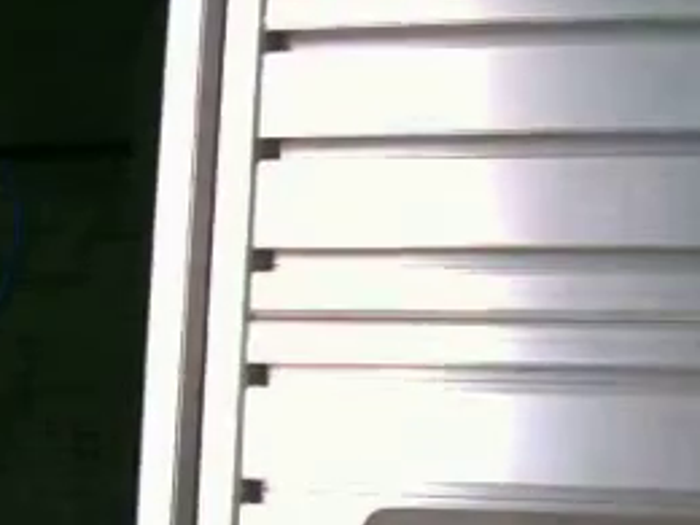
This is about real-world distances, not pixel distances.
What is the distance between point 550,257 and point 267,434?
0.391 ft

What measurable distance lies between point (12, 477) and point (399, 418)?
1.121m

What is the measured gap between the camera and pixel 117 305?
138.9cm

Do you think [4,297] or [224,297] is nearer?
[224,297]

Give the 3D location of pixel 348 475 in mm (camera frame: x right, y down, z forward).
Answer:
(0, 75, 377)

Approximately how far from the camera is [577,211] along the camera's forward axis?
0.372 meters

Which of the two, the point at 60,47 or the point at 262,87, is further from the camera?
the point at 60,47

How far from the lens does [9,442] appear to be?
1.391m

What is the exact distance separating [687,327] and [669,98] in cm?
8.1

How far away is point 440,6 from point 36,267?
1.111 metres

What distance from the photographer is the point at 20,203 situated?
1.439 meters

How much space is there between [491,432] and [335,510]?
6.4 centimetres

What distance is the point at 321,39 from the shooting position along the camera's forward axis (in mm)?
414

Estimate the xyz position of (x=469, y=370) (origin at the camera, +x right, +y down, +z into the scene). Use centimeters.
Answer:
(4.3, 3.9, 37.9)

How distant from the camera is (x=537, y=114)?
1.249 feet

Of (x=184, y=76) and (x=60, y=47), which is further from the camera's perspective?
(x=60, y=47)

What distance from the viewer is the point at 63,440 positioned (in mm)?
1378

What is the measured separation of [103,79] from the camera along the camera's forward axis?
1452mm

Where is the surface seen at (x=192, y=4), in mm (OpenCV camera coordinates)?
(-58, -96, 419)

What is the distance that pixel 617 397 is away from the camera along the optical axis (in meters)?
0.359

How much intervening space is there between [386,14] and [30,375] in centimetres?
110.1
